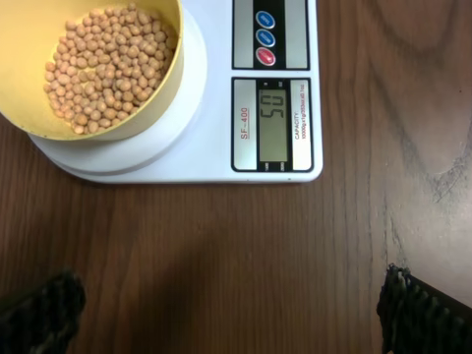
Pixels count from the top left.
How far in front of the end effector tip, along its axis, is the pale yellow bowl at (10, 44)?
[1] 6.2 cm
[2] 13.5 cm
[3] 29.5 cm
2
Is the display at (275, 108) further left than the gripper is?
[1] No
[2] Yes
1
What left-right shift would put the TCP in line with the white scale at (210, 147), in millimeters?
Left 15 mm
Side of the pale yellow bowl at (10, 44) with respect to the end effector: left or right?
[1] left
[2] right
1
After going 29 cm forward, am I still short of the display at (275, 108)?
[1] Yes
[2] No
2
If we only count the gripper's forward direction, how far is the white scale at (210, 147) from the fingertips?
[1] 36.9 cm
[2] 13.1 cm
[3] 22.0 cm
2
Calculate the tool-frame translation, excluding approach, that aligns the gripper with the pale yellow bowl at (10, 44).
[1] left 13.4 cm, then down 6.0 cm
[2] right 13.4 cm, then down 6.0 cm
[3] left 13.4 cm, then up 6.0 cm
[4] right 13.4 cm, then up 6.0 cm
3
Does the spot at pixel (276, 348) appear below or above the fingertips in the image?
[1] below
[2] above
1
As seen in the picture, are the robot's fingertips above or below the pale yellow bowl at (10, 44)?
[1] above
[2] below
2
